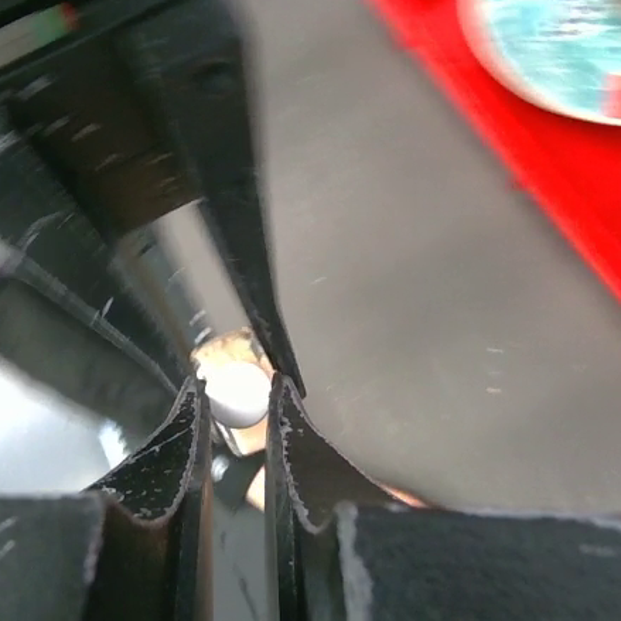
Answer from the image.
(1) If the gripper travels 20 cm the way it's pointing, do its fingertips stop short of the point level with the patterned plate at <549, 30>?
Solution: yes
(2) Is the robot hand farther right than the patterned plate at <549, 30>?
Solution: no
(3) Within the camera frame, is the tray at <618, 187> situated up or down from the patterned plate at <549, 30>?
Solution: down
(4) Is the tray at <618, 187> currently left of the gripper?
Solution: no
